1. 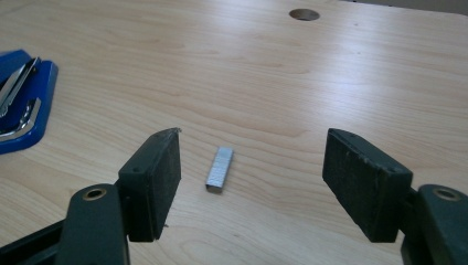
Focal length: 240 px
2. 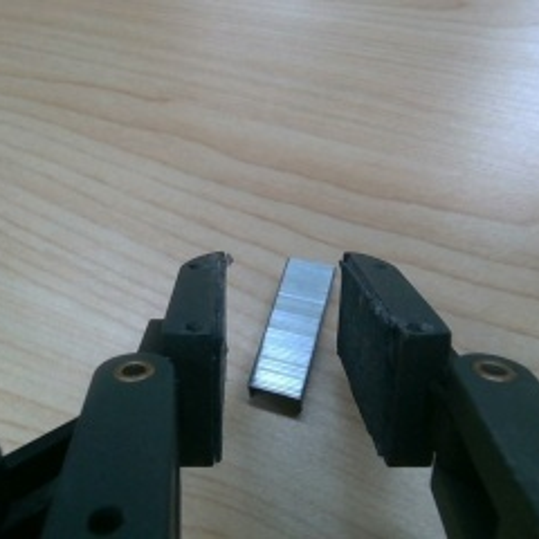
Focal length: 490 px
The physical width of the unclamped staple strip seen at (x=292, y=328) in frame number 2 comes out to 12 millimetres.
